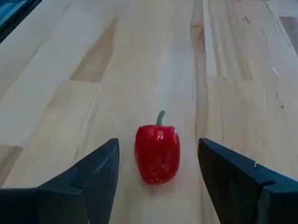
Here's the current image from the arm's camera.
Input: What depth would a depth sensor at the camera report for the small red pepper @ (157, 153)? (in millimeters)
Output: 118 mm
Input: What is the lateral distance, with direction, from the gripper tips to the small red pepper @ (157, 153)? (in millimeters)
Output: 2 mm left
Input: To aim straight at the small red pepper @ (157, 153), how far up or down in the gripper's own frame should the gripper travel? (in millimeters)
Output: 8 mm down
